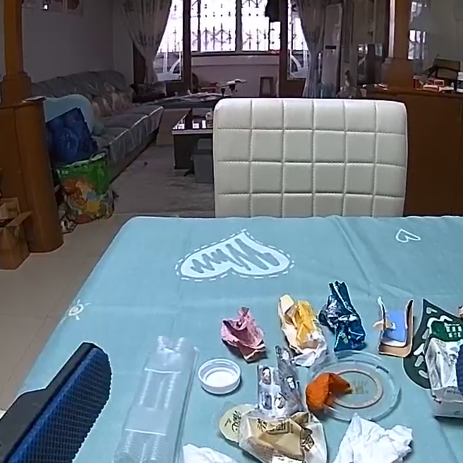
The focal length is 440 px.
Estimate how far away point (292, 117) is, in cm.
83.6
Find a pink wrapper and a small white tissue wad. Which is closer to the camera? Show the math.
Pink wrapper: pixel (241, 334), depth ≈ 44.5 cm
Small white tissue wad: pixel (371, 452), depth ≈ 27.9 cm
Comparison: 27.9 < 44.5
Closer to the camera: small white tissue wad
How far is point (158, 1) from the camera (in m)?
4.861
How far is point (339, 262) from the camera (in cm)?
61.9
